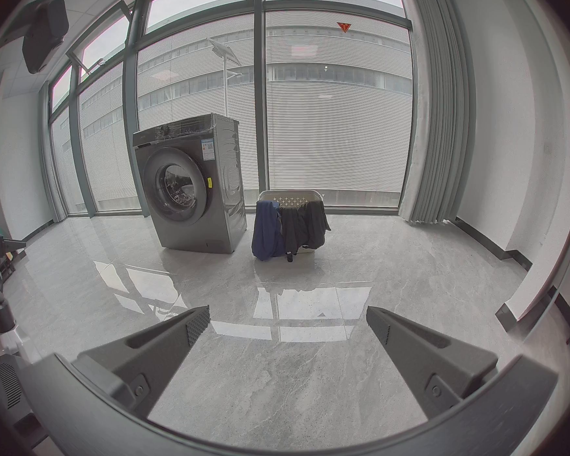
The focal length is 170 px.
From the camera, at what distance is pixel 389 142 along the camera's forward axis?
4.521 ft

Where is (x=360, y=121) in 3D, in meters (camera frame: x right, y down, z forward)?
(0.696, -0.973, 1.313)

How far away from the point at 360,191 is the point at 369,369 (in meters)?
1.539

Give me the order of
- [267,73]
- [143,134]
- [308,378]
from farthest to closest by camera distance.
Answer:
[267,73], [143,134], [308,378]

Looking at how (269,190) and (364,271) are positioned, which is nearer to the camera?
(364,271)

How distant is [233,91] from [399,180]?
184.3 centimetres

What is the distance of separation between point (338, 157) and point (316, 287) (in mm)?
1215

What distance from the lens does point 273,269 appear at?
3.143 feet

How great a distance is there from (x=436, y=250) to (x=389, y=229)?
16.83 inches

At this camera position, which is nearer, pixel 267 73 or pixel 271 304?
pixel 271 304

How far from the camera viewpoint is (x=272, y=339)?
588mm

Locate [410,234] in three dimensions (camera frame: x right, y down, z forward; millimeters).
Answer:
(1068, 64, 1252)

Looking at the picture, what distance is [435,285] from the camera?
2.443 feet

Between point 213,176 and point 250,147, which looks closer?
point 213,176

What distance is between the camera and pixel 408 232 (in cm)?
129.9

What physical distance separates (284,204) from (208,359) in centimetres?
97.5

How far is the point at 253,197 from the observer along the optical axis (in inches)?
66.06

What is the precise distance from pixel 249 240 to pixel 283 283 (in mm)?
500

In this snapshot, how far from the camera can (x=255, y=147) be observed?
1.439 metres

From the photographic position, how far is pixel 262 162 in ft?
4.579

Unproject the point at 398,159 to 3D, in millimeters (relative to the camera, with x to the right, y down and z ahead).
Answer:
(1149, -688, 1444)

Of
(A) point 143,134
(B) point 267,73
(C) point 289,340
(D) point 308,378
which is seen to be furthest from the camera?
(B) point 267,73

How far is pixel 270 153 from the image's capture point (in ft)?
4.918
